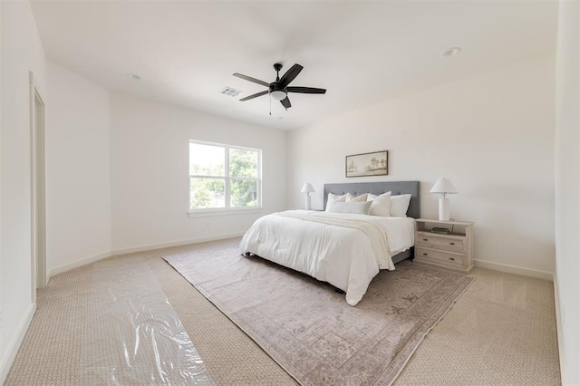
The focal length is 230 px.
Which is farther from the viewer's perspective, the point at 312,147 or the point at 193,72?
the point at 312,147

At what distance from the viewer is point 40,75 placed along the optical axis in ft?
8.29

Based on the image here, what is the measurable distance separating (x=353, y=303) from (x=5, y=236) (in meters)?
2.61

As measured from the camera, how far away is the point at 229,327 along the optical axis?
6.04 ft

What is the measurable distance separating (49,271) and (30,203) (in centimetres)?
132

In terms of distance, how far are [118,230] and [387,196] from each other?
452cm

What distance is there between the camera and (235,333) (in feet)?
5.77

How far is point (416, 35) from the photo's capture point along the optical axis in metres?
2.40

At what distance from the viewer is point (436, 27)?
2.28 meters

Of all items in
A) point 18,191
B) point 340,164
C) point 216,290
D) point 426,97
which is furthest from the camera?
point 340,164

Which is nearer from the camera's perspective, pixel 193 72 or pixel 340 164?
pixel 193 72

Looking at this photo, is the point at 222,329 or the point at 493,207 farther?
the point at 493,207

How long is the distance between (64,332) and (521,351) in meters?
3.27

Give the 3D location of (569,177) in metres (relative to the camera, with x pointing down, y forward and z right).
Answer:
(-0.08, 1.18, 1.43)

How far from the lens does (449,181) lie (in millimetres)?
3188

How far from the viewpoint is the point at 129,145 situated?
156 inches

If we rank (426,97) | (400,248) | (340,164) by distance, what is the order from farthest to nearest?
1. (340,164)
2. (426,97)
3. (400,248)

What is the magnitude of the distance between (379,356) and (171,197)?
4.20 meters

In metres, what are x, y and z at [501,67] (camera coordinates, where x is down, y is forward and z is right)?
(-1.65, 3.03, 2.78)

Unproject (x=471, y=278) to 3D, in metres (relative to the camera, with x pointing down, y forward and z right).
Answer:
(1.04, 2.79, 2.20)

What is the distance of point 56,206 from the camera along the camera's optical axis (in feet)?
9.84

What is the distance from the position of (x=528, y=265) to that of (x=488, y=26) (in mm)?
2789

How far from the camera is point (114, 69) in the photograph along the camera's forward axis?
10.1ft
